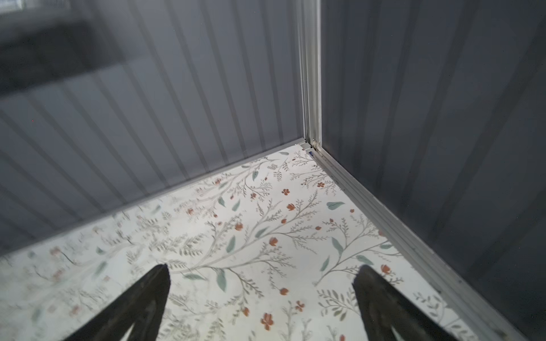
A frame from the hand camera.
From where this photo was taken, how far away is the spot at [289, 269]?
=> Approximately 29.1 centimetres
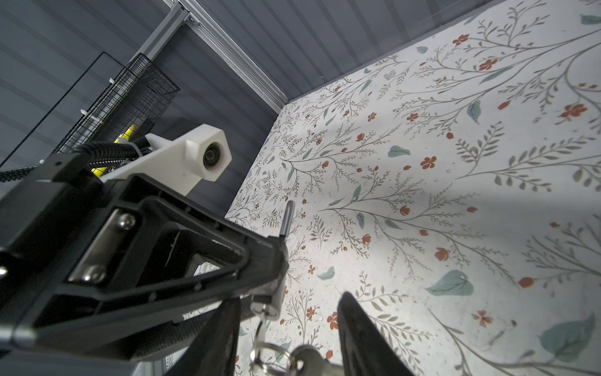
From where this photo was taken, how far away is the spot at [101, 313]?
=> Approximately 7.0 centimetres
